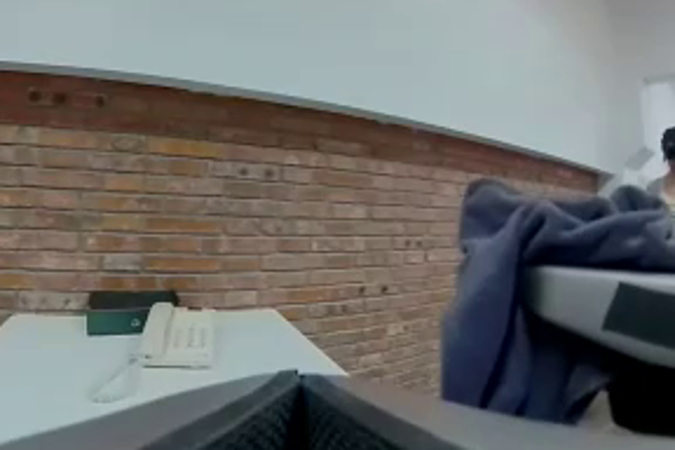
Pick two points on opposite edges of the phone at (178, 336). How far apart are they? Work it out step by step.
Physical span ≈ 16.3 cm
Edges: (141, 332), (214, 340)
Apparent span = √((214 − 141)² + (340 − 332)²) = 73 px
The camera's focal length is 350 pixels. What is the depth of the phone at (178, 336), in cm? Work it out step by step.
Depth = focal length × physical span / apparent span = 350 × 16.3 / 73 = 78.2 cm
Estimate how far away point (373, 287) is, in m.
1.337
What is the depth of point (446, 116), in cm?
131.5
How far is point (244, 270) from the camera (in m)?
1.128
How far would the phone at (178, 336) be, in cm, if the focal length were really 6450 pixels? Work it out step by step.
Depth = focal length × physical span / apparent span = 6450 × 16.3 / 73 = 1440.2 cm
